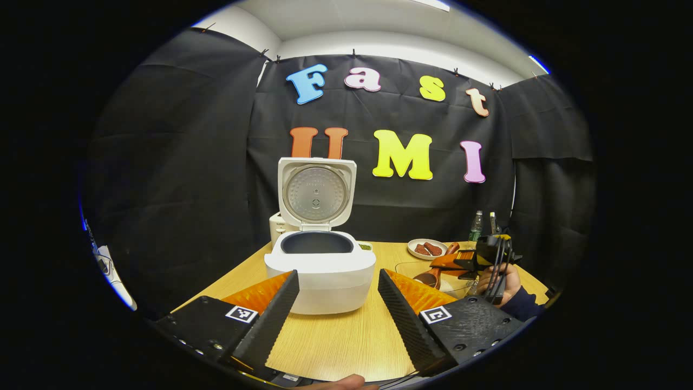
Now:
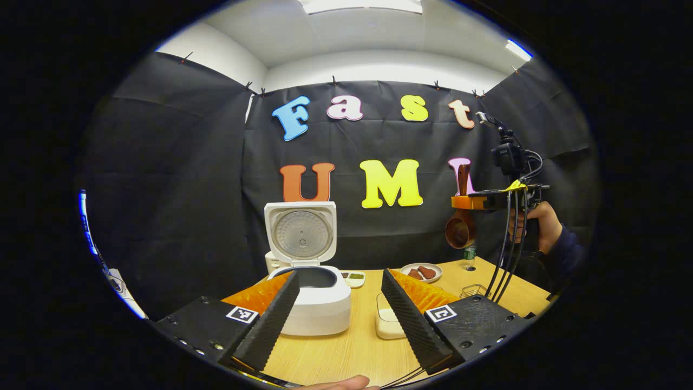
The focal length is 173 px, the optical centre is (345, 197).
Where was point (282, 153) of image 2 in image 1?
[294, 115]
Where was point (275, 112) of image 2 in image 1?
[289, 77]
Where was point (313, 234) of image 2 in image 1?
[328, 195]
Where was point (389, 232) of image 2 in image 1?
[397, 203]
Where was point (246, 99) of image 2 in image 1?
[260, 64]
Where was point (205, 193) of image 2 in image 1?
[208, 152]
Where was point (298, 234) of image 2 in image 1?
[312, 193]
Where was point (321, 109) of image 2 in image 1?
[338, 77]
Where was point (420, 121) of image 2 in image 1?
[437, 101]
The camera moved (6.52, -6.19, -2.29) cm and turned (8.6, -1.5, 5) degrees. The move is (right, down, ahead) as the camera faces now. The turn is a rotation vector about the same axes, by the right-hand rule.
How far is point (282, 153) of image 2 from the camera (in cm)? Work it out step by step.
Match in image 1: (294, 115)
Lens distortion: too large to triangulate
Depth by eye ≈ 91.0 cm
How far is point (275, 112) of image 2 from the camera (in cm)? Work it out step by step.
Match in image 1: (289, 77)
Lens distortion: too large to triangulate
Depth by eye ≈ 92.5 cm
